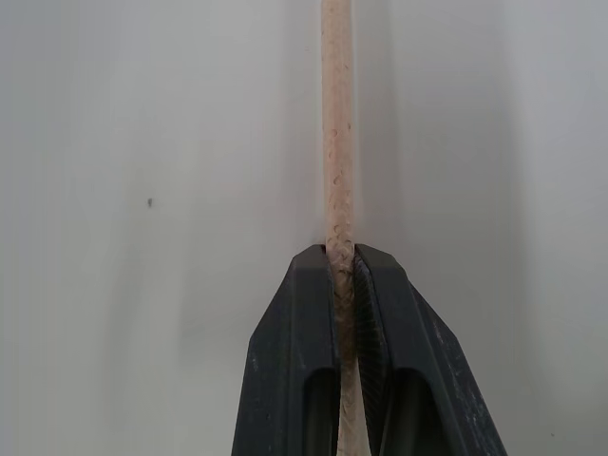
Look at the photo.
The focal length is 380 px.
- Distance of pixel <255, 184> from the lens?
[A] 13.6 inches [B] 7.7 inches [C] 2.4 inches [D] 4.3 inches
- [D]
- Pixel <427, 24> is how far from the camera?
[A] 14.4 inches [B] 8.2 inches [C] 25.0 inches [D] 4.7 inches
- [D]
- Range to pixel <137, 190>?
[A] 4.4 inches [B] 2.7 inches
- [A]
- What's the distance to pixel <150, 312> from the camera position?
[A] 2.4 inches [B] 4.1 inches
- [B]
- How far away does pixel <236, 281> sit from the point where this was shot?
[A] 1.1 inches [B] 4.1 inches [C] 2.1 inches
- [B]
